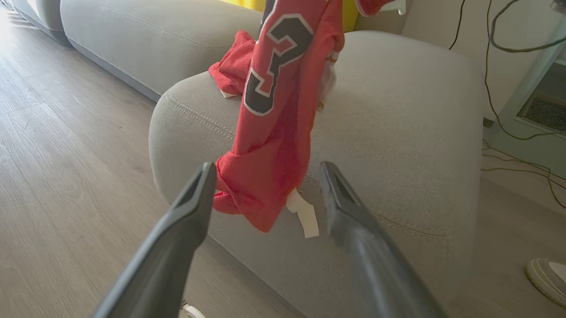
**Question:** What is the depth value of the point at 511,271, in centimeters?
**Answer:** 70.5 centimeters

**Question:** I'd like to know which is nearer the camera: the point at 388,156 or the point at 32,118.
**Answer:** the point at 388,156

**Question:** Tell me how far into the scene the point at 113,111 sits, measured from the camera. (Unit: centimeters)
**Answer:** 96.8 centimeters

